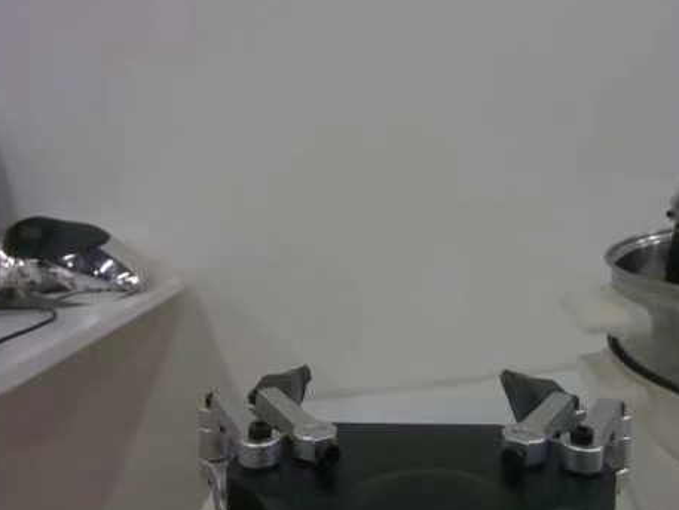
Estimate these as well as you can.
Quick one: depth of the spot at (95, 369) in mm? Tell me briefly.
The range from the camera to the spot at (95, 369) is 776 mm.
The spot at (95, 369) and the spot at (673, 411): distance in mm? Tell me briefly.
The distance of the spot at (95, 369) from the spot at (673, 411) is about 759 mm.
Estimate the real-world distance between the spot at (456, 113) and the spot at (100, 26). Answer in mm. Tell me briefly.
The straight-line distance between the spot at (456, 113) and the spot at (100, 26) is 482 mm.
